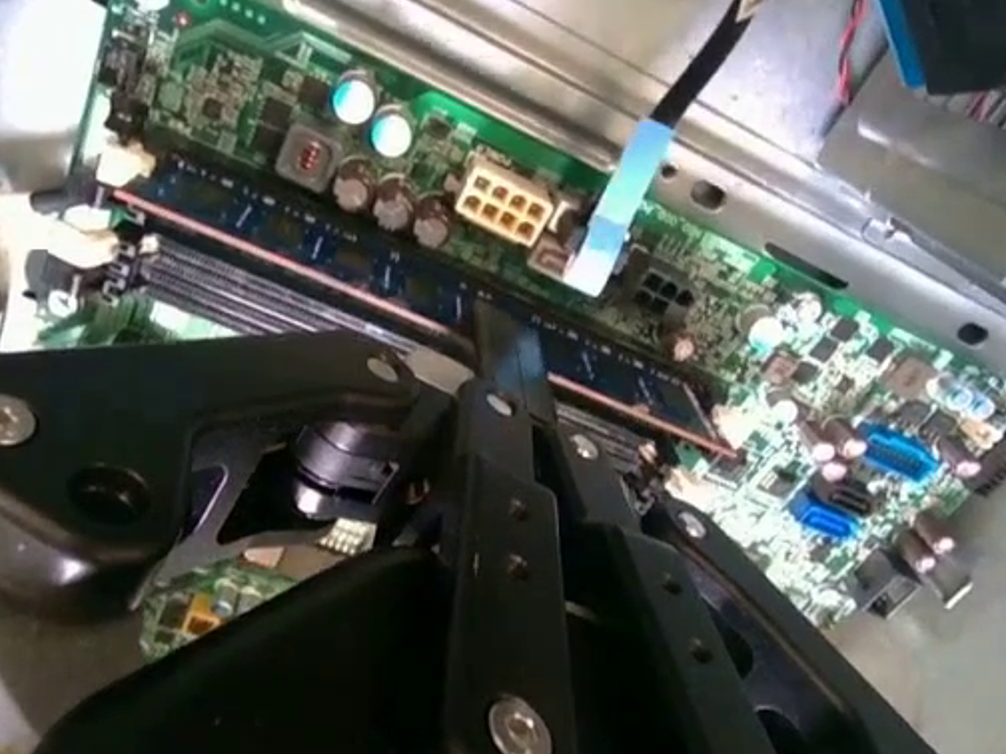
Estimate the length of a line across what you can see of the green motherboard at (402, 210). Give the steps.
Physical size: about 24.2 cm
Edges: (104, 40), (944, 519)
Size in pixels = sqrt((944 - 104)^2 + (519 - 40)^2) = 967 px
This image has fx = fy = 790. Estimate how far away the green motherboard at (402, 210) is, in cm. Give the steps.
Depth = focal length * physical size / size in pixels = 790 * 24.2 / 967 = 19.8 cm
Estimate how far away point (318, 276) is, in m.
0.150
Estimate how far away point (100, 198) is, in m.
0.154
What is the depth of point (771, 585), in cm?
11.1
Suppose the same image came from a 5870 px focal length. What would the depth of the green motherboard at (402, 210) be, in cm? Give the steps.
Depth = focal length * physical size / size in pixels = 5870 * 24.2 / 967 = 146.9 cm
